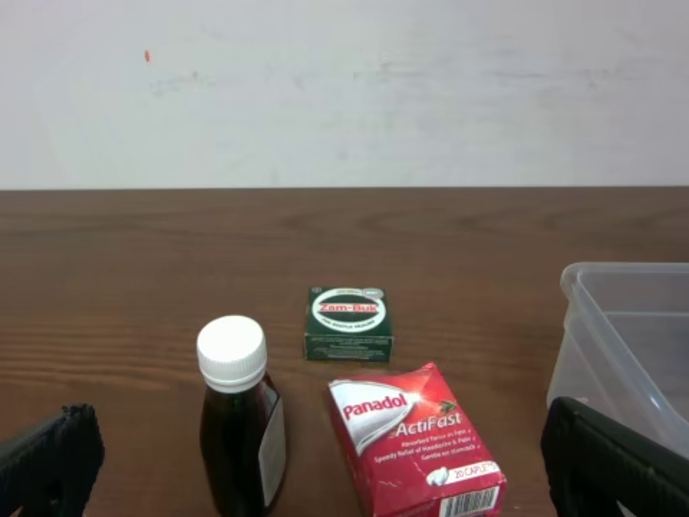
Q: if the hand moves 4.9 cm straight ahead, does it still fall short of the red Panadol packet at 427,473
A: Yes
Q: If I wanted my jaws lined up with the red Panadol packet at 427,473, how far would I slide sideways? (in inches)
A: From here, 2 in to the right.
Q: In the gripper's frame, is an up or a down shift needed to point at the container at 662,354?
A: To aim directly at the container at 662,354, the end effector must shift, in its own frame, down.
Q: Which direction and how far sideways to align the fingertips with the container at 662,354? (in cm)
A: For the container at 662,354: 21 cm to the right.
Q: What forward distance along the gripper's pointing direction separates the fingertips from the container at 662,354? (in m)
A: 0.16 m.
